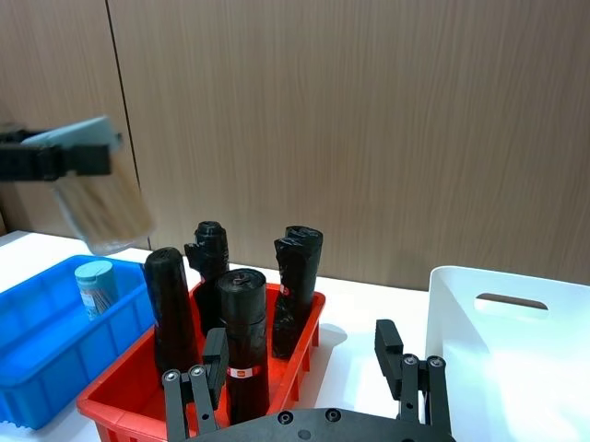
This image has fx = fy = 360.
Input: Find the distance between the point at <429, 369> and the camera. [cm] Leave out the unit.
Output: 13.8
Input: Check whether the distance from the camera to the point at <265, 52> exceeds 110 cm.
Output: No
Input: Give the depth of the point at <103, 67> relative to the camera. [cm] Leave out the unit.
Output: 64.5
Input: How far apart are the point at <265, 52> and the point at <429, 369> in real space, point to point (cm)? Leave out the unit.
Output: 52.9
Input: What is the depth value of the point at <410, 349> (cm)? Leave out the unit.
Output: 48.0
